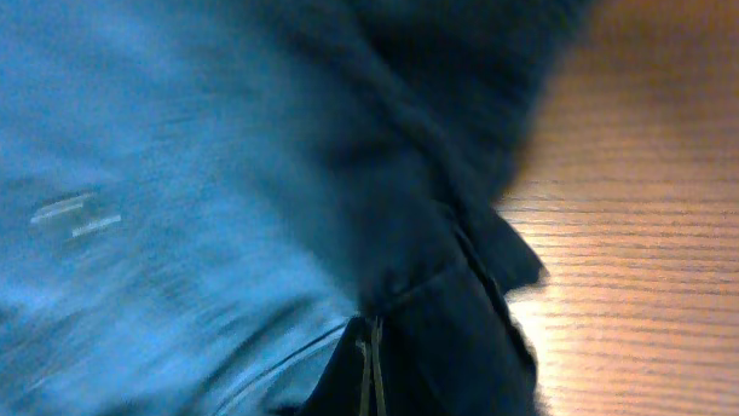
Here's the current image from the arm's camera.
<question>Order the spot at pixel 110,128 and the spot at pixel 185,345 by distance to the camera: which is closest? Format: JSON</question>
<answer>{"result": "spot at pixel 110,128"}</answer>
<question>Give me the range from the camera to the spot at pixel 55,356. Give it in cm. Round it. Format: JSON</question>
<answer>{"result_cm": 19}</answer>
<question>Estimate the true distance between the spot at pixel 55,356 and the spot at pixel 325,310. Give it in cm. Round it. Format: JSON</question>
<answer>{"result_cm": 14}</answer>
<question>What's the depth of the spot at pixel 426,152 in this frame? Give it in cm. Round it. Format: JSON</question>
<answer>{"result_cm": 13}</answer>
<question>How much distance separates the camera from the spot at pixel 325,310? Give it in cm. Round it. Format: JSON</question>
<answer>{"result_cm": 15}</answer>
